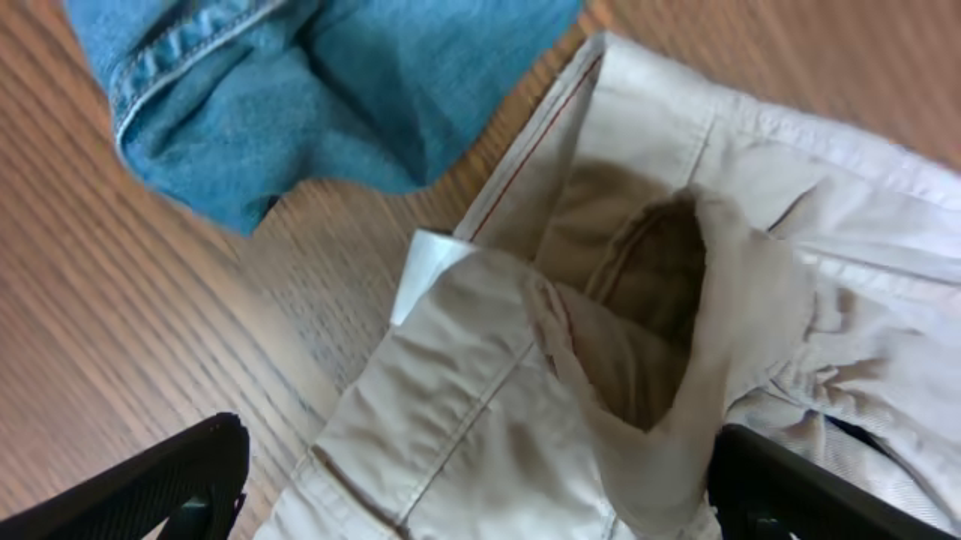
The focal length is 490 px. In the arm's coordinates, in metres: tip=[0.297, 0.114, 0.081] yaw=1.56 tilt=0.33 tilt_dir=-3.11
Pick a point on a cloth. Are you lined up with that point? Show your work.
Cloth: at (272, 92)
Where the gripper would land: (481, 357)
Gap right in the picture ≈ -0.059 m
Gap up in the picture ≈ 0.077 m
Picture right, in the arm's axes = (cos(yaw), sin(yaw)) = (cos(1.56), sin(1.56)) = (0.011, 1.000)
Picture up, in the arm's axes = (-sin(yaw), cos(yaw)) = (-1.000, 0.011)
Move = gap right · picture right + gap up · picture up = -0.059 · (0.011, 1.000) + 0.077 · (-1.000, 0.011) = (-0.078, -0.058) m
Goal = tip + move = (0.297, 0.114) + (-0.078, -0.058) = (0.219, 0.056) m
Length of the move = √((-0.078)² + (-0.058)²) = 0.097 m
Lined up (within 0.02 m)? 0.097 ≥ 0.02, so no
